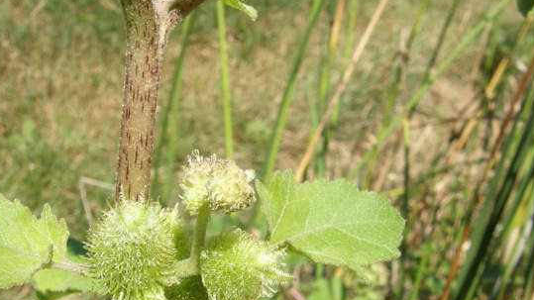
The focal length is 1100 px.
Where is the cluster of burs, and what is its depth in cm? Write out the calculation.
Position in the image: (181, 251)
Edges: (96, 281), (280, 248)
Apparent size = √((280 − 96)² + (281 − 248)²) = 187 px
True size ≈ 3.4 cm
Depth = focal length × true size ÷ apparent size = 1100 × 3.4 ÷ 187 = 20.0 cm
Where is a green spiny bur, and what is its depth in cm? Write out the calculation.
Position in the image: (241, 269)
Edges: (201, 270), (283, 267)
Apparent size = √((283 − 201)² + (270 − 267)²) = 82 px
True size ≈ 1.5 cm
Depth = focal length × true size ÷ apparent size = 1100 × 1.5 ÷ 82 = 20.1 cm
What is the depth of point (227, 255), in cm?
19.9
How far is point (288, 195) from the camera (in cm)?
21.7
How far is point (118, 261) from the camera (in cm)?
19.6
